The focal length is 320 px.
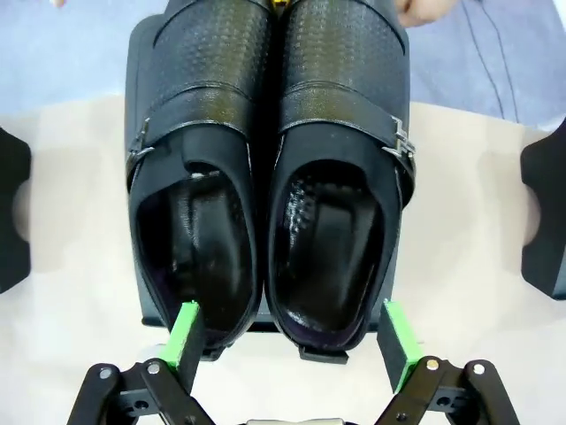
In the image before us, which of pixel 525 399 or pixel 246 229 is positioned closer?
pixel 246 229

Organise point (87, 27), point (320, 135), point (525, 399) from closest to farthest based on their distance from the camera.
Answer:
point (320, 135) < point (525, 399) < point (87, 27)

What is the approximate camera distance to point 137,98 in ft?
0.677

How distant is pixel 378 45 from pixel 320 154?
3.29 inches

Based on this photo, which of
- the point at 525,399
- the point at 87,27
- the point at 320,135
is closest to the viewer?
the point at 320,135

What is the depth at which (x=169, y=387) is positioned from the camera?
0.082 m

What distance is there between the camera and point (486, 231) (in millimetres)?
313

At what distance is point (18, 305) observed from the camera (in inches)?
12.20

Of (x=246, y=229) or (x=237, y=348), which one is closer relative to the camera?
(x=246, y=229)

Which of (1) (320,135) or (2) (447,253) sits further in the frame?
(2) (447,253)

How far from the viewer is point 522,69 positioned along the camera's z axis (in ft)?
3.788

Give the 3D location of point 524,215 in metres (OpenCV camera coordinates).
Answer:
(0.294, -0.004, 0.314)

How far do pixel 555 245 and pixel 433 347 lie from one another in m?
0.180

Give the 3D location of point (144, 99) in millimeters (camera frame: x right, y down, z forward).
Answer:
(-100, -86, 205)

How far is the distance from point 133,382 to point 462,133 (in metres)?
0.369

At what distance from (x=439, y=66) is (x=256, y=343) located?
4.386ft

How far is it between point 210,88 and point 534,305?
43.3 cm

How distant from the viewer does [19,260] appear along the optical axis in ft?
0.952

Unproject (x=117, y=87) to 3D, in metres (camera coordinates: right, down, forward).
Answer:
(-0.665, -0.526, 1.089)

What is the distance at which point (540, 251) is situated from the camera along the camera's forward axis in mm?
283

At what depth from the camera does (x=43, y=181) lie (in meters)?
0.312

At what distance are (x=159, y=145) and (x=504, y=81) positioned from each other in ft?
5.298

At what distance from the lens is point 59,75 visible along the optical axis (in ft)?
3.591
